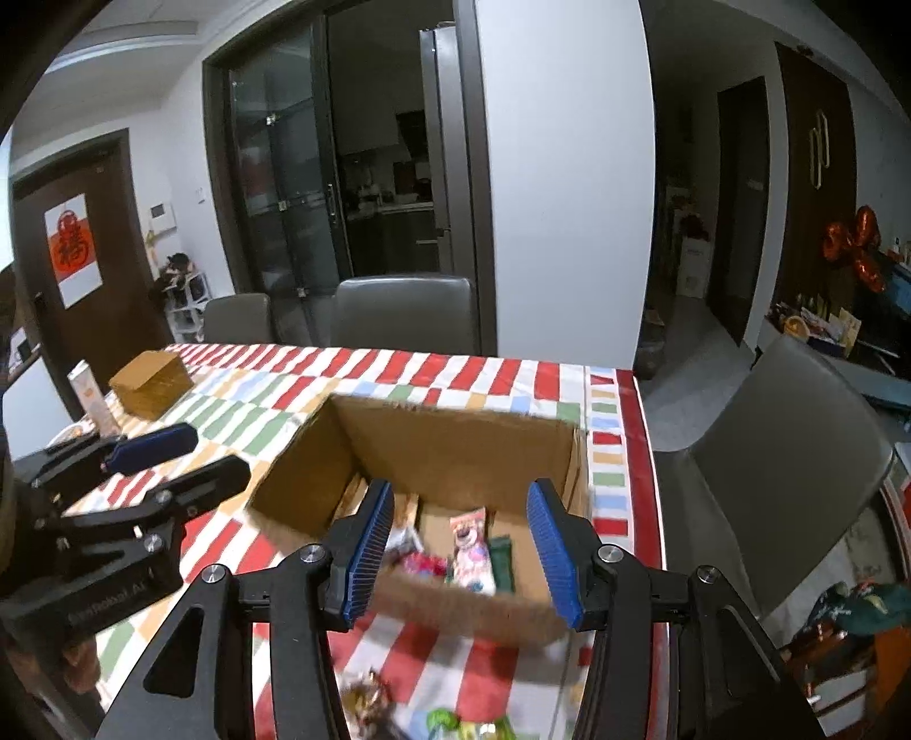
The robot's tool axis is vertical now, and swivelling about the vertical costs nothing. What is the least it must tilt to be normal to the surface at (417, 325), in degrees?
60
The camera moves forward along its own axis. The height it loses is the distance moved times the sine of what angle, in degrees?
32
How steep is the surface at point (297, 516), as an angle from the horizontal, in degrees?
90
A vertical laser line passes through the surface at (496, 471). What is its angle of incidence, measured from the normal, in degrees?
89
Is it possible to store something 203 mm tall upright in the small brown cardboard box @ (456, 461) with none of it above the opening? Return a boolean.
false
